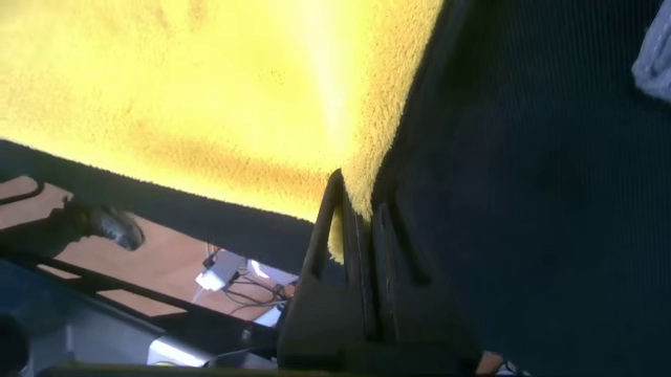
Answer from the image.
range to the grey scrap at column 654, row 52 (centimetres) = 13
range to the spot at pixel column 531, row 50 (centimetres) = 15
range to the spot at pixel column 556, row 294 (centimetres) = 20
range to the spot at pixel column 496, row 290 (centimetres) = 21
range to the spot at pixel column 589, row 245 (centimetres) = 18
range to the spot at pixel column 554, row 293 (centimetres) = 20
